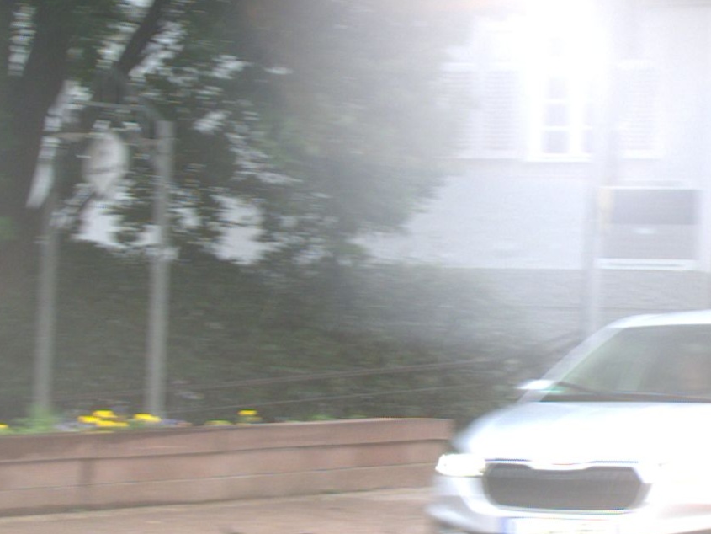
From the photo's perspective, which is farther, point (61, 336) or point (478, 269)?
point (478, 269)

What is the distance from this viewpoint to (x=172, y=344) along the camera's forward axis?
23.6 meters

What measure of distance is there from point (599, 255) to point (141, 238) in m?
5.50

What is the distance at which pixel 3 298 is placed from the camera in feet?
76.0

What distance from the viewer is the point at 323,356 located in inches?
954

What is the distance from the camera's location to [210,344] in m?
23.6

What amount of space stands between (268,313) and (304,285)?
0.65m

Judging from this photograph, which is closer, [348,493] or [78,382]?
[348,493]

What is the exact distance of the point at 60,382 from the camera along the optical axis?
75.6ft

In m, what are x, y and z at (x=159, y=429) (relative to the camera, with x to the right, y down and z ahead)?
(-1.33, 1.08, 19.43)

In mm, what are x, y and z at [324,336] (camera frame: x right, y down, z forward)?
(-263, 581, 24217)

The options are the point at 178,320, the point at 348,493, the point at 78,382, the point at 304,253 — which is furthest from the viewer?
the point at 304,253

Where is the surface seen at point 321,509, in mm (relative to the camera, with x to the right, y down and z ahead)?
(-215, 1548, 18567)

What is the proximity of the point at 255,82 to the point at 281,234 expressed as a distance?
4.56 metres

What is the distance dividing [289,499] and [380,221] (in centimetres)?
551

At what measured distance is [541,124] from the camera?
2906 centimetres

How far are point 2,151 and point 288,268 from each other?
286 cm

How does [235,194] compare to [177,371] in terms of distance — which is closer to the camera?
[177,371]

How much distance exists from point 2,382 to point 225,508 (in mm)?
4938

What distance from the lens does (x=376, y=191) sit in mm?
21926

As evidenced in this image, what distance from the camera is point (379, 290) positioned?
24.3 meters

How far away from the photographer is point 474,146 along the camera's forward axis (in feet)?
78.6

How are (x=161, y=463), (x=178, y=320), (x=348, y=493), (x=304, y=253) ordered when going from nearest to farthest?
1. (x=161, y=463)
2. (x=348, y=493)
3. (x=178, y=320)
4. (x=304, y=253)
